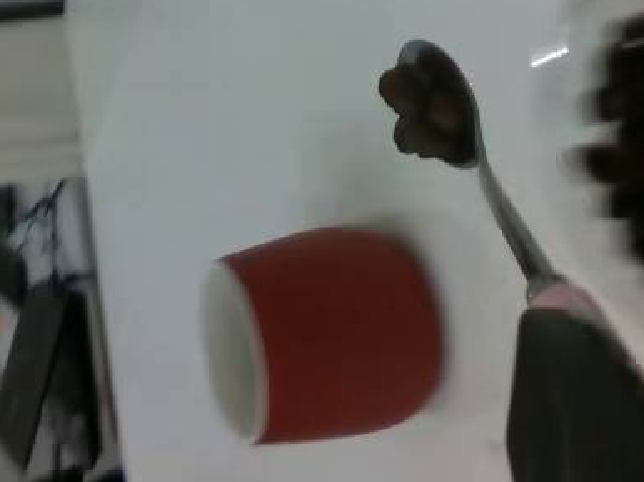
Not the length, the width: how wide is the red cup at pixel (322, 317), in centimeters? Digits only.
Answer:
10.5
